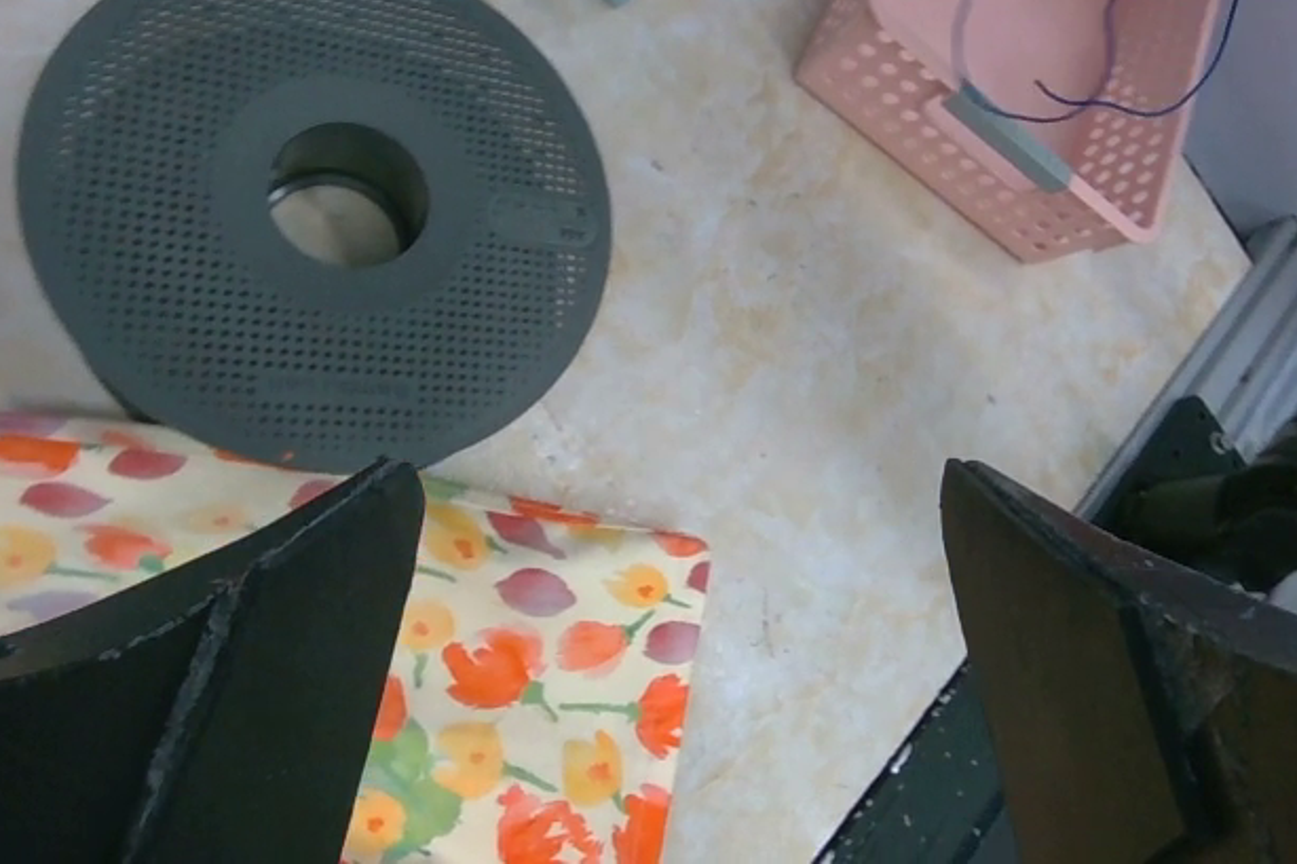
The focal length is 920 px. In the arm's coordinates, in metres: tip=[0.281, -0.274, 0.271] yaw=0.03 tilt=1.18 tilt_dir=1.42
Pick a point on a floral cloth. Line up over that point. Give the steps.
Floral cloth: at (548, 655)
Where the gripper would land: (416, 557)
Gap right in the picture ≈ 0.054 m
Gap up in the picture ≈ -0.039 m
Picture right, in the arm's axes = (cos(yaw), sin(yaw)) = (cos(0.03), sin(0.03)) = (1.000, 0.030)
Picture up, in the arm's axes = (-sin(yaw), cos(yaw)) = (-0.030, 1.000)
Move = gap right × picture right + gap up × picture up = 0.054 × (1.000, 0.030) + (-0.039) × (-0.030, 1.000) = (0.055, -0.037) m
New position = tip + move = (0.281, -0.274) + (0.055, -0.037) = (0.336, -0.311) m
Distance to move = √(0.055² + (-0.037)²) = 0.066 m
Lined up to begin with (within 0.02 m)? 0.066 ≥ 0.02, so no
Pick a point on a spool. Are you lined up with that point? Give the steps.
Spool: at (191, 123)
Where the gripper would land: (416, 557)
Gap right in the picture ≈ -0.098 m
Gap up in the picture ≈ 0.135 m
Picture right, in the arm's axes = (cos(yaw), sin(yaw)) = (cos(0.03), sin(0.03)) = (1.000, 0.030)
Picture up, in the arm's axes = (-sin(yaw), cos(yaw)) = (-0.030, 1.000)
Move = gap right × picture right + gap up × picture up = -0.098 × (1.000, 0.030) + 0.135 × (-0.030, 1.000) = (-0.102, 0.132) m
New position = tip + move = (0.281, -0.274) + (-0.102, 0.132) = (0.179, -0.142) m
Distance to move = √((-0.102)² + 0.132²) = 0.167 m
Lined up (within 0.02 m)? 0.167 ≥ 0.02, so no
